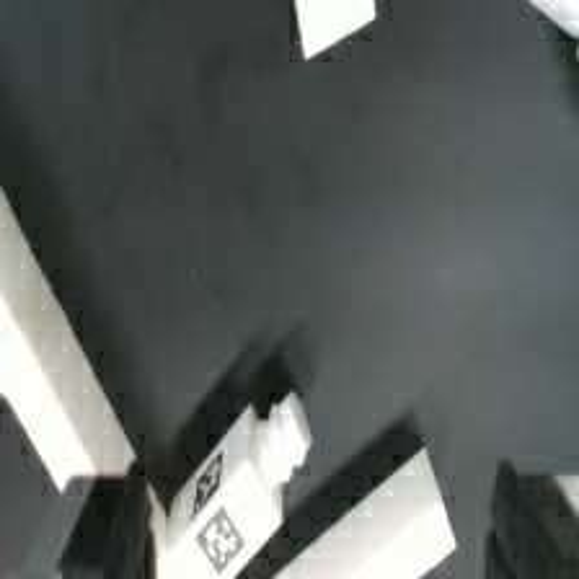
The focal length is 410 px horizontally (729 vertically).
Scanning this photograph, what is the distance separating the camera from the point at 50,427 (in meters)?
0.205

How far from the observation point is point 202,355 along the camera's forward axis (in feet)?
0.763

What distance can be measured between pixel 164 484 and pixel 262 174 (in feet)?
0.406

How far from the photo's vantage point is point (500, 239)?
8.86 inches

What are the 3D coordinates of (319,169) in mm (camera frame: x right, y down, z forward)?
(13, -34, 212)

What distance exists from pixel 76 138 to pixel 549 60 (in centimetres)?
23.8

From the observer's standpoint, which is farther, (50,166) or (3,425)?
(3,425)

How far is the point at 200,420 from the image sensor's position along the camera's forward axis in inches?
9.50

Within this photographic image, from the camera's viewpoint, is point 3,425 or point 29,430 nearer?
point 29,430

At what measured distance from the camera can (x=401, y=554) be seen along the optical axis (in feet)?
0.774

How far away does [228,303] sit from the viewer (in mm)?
227

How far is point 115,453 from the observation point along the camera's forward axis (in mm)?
223

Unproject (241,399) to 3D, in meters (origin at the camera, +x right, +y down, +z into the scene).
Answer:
(-0.031, 0.038, 0.240)

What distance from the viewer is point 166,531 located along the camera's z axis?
0.241 meters

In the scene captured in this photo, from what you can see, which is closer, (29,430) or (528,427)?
(29,430)

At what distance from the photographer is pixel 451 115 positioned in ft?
0.686

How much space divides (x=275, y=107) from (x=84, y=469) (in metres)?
0.143

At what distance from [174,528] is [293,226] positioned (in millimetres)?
119

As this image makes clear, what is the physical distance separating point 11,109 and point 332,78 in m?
0.158

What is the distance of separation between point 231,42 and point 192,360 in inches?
3.96

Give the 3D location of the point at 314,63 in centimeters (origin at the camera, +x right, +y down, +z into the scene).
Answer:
(1.0, -6.1, 20.1)
